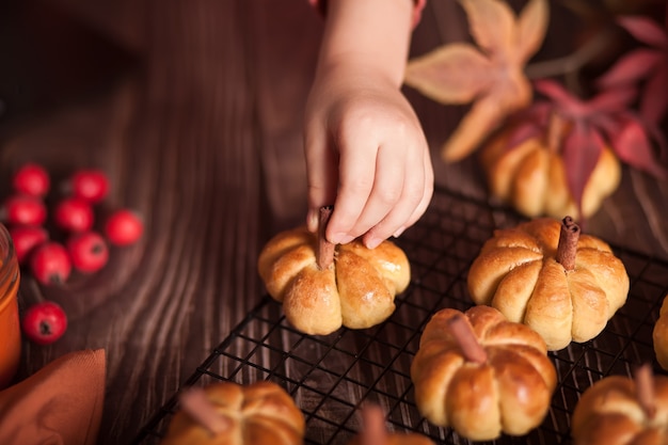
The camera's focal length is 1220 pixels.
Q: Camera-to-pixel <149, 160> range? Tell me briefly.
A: The photo places pixel <149, 160> at a depth of 76.0 centimetres.
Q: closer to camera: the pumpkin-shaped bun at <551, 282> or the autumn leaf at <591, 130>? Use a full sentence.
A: Measured from the camera, the closer of the pumpkin-shaped bun at <551, 282> and the autumn leaf at <591, 130> is the pumpkin-shaped bun.
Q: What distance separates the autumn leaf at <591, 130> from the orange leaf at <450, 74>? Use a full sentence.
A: The autumn leaf at <591, 130> and the orange leaf at <450, 74> are 9.2 centimetres apart.
